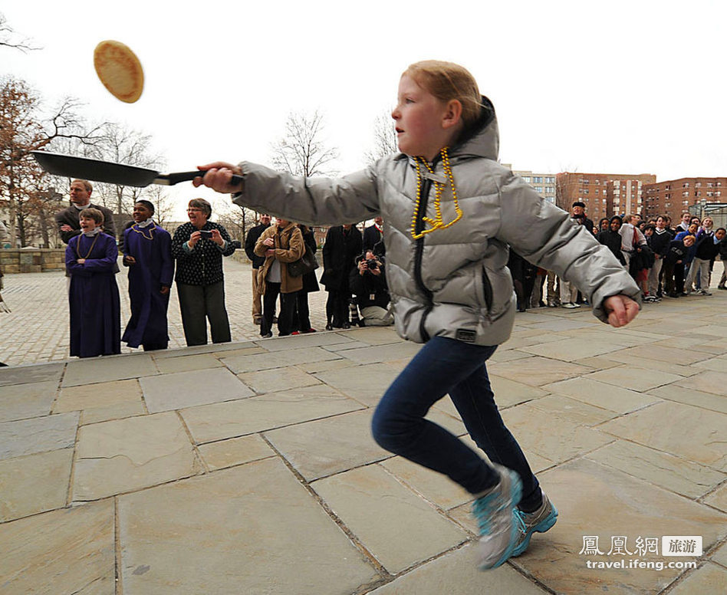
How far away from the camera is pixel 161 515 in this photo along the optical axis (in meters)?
2.25

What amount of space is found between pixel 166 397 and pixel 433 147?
3210 mm

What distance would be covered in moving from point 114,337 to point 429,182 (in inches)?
203

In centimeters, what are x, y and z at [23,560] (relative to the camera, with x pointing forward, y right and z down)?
(194, -129, 99)

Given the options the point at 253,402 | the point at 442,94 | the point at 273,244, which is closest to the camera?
the point at 442,94

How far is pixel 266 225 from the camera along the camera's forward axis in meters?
8.64

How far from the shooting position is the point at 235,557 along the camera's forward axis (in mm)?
1941

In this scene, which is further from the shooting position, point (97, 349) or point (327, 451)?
point (97, 349)

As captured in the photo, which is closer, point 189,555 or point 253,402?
point 189,555

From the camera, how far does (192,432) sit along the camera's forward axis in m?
3.23

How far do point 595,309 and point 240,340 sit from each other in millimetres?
6112

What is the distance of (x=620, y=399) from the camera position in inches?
151

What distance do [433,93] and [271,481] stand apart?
1.95 m

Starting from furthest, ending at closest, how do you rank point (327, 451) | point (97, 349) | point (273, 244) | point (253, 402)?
point (273, 244)
point (97, 349)
point (253, 402)
point (327, 451)

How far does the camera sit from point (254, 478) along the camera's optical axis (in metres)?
2.59

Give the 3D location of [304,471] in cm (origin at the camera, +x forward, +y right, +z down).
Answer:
(266, -30, 90)

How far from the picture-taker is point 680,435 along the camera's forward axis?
10.3ft

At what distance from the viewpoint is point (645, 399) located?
3871mm

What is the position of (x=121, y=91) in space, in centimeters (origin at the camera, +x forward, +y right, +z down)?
(265, -125, -106)

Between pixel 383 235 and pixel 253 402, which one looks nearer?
pixel 383 235

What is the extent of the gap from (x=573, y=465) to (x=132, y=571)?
2124mm

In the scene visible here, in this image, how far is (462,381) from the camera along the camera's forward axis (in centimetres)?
177

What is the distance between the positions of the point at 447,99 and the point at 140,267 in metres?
5.08
